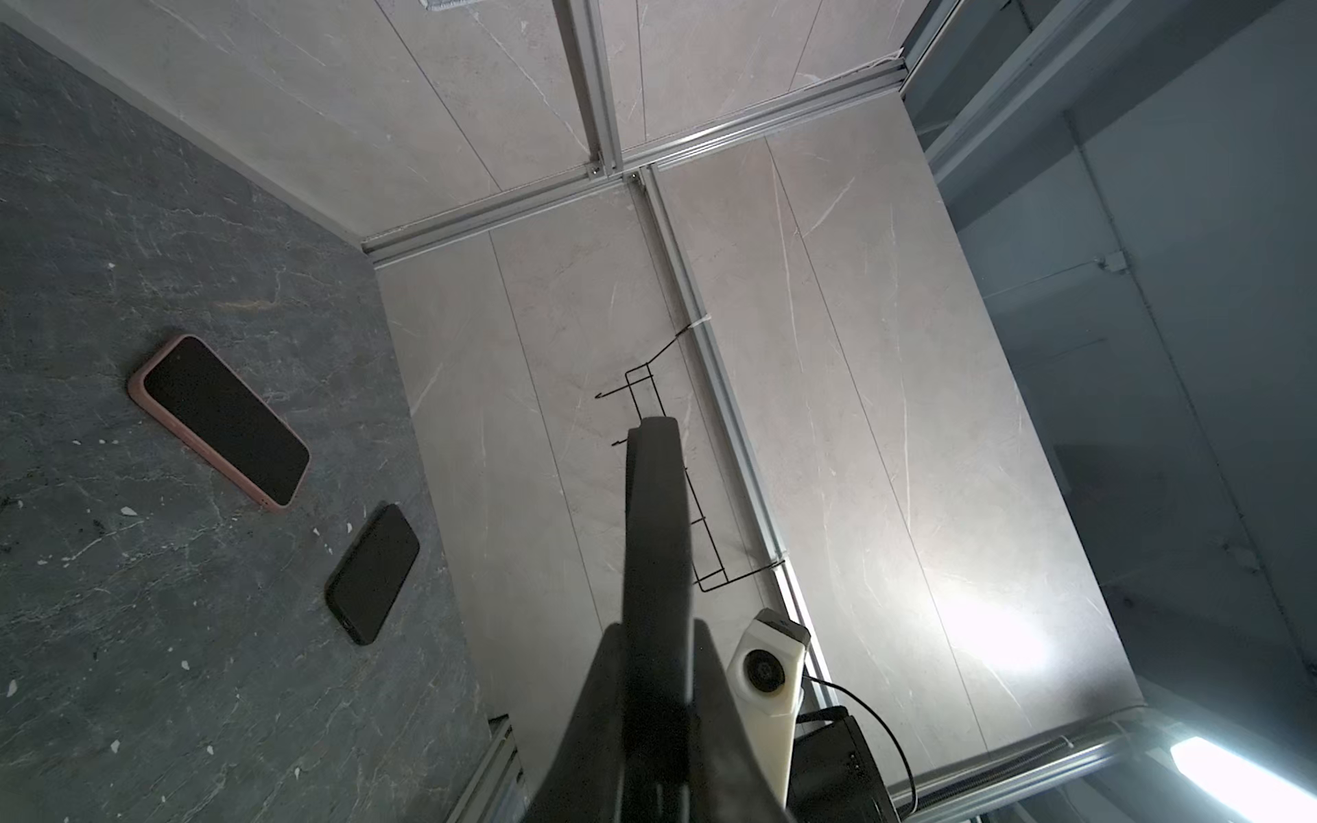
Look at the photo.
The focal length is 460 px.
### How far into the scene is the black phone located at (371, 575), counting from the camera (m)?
0.505

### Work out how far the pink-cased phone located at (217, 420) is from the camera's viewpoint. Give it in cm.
38.1

